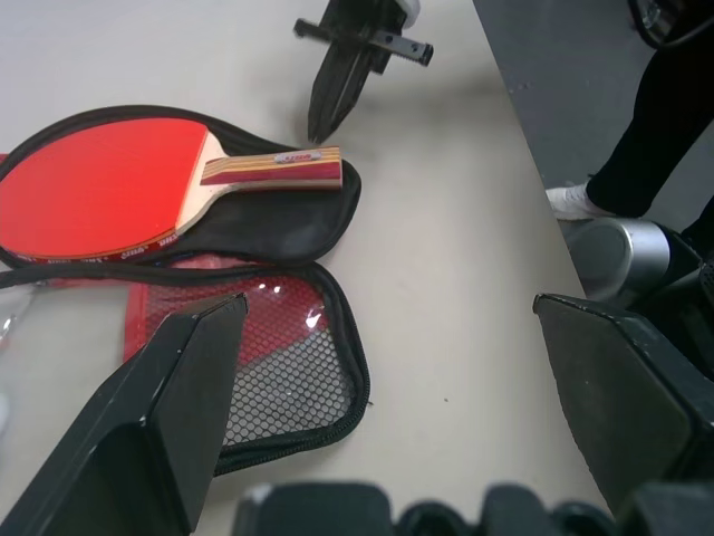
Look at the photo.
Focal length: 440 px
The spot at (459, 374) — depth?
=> 23.1cm
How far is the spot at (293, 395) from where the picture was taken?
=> 22.3cm
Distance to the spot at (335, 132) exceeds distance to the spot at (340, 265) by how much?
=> 7.3cm
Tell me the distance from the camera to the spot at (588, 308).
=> 8.4cm
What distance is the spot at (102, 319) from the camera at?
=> 25.9cm
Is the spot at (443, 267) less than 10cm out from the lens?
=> No
